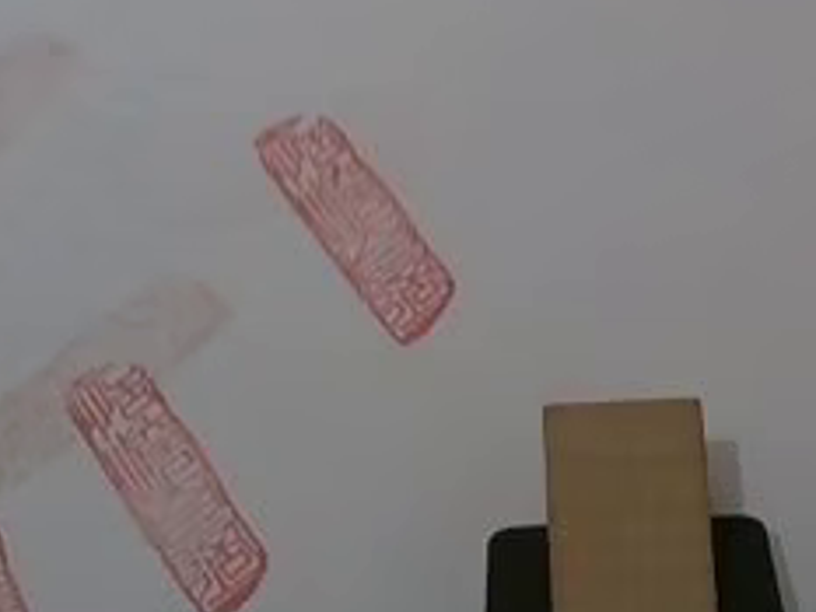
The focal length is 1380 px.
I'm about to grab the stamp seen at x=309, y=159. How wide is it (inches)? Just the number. 0.5
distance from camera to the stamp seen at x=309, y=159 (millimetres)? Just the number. 210
